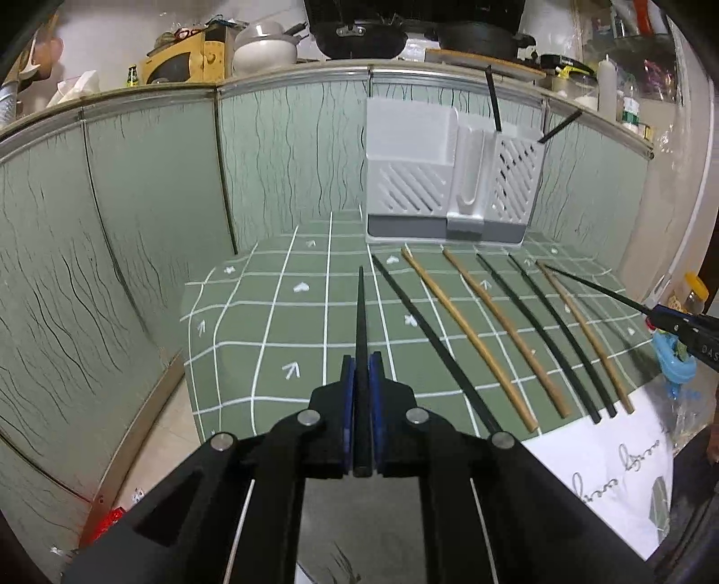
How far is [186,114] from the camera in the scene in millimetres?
494

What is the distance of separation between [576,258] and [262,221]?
0.819 meters

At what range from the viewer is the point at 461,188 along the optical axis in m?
0.312

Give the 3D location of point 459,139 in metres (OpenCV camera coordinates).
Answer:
(0.118, -0.187, 0.273)

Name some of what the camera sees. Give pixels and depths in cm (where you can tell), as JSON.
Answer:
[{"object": "black chopstick", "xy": [360, 309]}, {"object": "holder", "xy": [454, 179], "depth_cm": 30.4}]

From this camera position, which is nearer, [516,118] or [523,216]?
[523,216]

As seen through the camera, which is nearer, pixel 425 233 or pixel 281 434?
pixel 281 434

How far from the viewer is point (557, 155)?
50.5 centimetres

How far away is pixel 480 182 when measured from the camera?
30.6 centimetres

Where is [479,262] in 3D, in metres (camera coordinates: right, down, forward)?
(0.149, -0.044, 0.318)

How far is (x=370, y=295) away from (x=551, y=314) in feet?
0.635

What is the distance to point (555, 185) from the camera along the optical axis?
55.4cm

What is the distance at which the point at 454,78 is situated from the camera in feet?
1.559

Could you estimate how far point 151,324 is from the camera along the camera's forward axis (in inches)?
20.91

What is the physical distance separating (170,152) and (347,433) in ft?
2.414

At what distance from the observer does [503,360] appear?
19.8 centimetres

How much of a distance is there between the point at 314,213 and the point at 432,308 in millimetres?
604

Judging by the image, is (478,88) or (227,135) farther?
(227,135)
